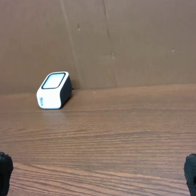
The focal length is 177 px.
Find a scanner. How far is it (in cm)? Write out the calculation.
Position in the image: (54, 90)
Endpoints: (37, 90), (72, 90)
Apparent size = 72 - 37 = 35 px
True size ~ 11.9 cm
Distance from the camera = focal length * true size / apparent size = 177 * 11.9 / 35 = 60.2 cm
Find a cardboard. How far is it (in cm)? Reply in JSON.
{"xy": [174, 37], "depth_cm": 53.0}
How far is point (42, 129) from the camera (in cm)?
48.5
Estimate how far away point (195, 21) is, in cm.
49.6
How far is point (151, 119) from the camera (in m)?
0.437
